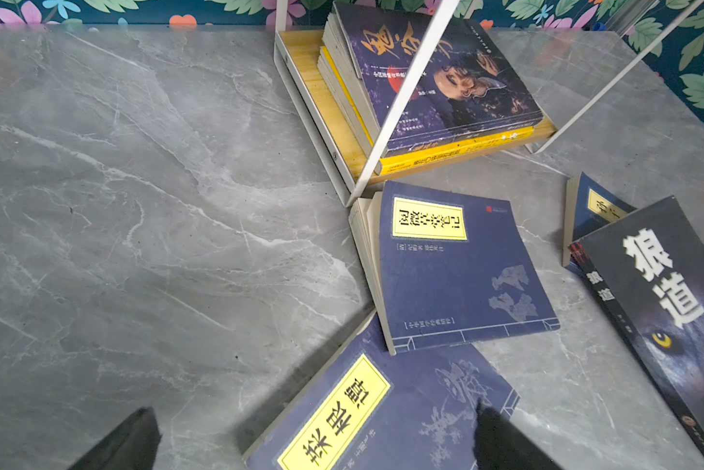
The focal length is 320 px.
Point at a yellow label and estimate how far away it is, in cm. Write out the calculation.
Position in the image: (312, 453)
Edges: (315, 412), (351, 440)
Size in pixels = sqrt((351 - 315)^2 + (440 - 412)^2) = 46 px
Real size ≈ 3.1 cm
Distance from the camera = focal length * real size / size in pixels = 320 * 3.1 / 46 = 21.6 cm
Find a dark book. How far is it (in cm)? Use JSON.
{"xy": [658, 283], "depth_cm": 33.1}
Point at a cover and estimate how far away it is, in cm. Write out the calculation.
Position in the image: (461, 283)
Edges: (454, 193), (475, 340)
Size in pixels = sqrt((475 - 454)^2 + (340 - 193)^2) = 148 px
Real size ≈ 12.8 cm
Distance from the camera = focal length * real size / size in pixels = 320 * 12.8 / 148 = 27.7 cm
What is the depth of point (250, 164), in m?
0.321
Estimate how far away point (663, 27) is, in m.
0.634
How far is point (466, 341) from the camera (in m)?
0.266
